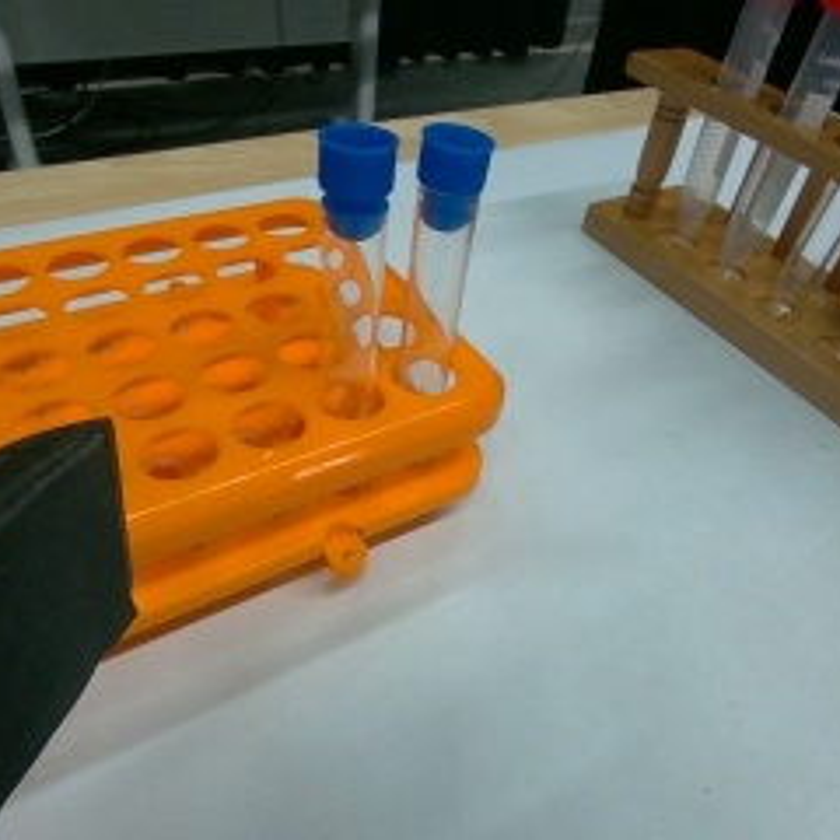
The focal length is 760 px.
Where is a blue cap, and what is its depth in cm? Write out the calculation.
Position in the image: (358, 148)
Edge pixels: (358, 124), (358, 239)
Apparent span = 239 - 124 = 115 px
True span ≈ 2.3 cm
Distance from the camera = focal length * true span / apparent span = 760 * 2.3 / 115 = 15.2 cm
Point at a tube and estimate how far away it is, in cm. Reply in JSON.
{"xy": [456, 145], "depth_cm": 16.1}
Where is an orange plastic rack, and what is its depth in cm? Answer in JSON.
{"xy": [152, 323], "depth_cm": 21.1}
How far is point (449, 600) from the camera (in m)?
0.21
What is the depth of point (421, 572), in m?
0.22
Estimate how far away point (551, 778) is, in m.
0.18
